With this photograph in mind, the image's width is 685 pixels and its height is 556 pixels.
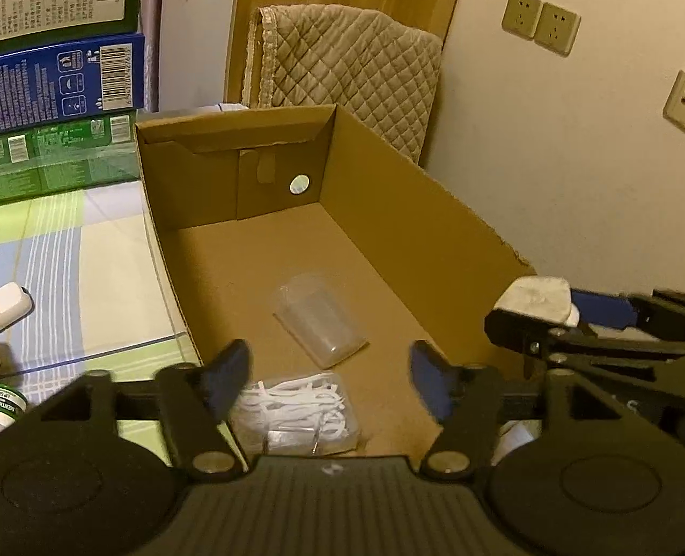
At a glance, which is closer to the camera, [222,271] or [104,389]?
[104,389]

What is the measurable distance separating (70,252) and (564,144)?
0.80 metres

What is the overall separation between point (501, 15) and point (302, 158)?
0.60 m

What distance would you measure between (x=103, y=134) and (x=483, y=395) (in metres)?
0.46

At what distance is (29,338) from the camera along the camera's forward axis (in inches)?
10.46

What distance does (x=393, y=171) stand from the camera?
0.35 metres

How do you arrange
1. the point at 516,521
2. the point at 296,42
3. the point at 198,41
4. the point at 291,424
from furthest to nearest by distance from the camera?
1. the point at 198,41
2. the point at 296,42
3. the point at 291,424
4. the point at 516,521

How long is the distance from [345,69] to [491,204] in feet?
1.42

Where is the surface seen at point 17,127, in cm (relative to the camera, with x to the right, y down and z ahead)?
(-35.9, -15.9, 30.9)

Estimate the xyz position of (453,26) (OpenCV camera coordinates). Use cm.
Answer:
(25.7, -56.8, 75.7)

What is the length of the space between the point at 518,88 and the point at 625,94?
9.19 inches

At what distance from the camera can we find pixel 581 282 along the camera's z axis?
69.5cm

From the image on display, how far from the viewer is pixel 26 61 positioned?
0.879 feet

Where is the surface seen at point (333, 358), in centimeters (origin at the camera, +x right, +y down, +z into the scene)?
(-0.7, 6.4, 31.6)

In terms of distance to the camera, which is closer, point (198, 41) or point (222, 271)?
point (222, 271)

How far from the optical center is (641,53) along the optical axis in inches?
17.69

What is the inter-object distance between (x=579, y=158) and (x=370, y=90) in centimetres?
42.2

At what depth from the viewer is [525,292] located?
20.5cm

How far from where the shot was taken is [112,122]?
375mm

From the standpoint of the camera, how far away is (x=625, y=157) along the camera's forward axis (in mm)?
550

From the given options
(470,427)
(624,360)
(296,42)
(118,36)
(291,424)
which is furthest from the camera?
(296,42)

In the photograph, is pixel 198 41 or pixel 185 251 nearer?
pixel 185 251

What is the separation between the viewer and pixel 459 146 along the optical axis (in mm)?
862
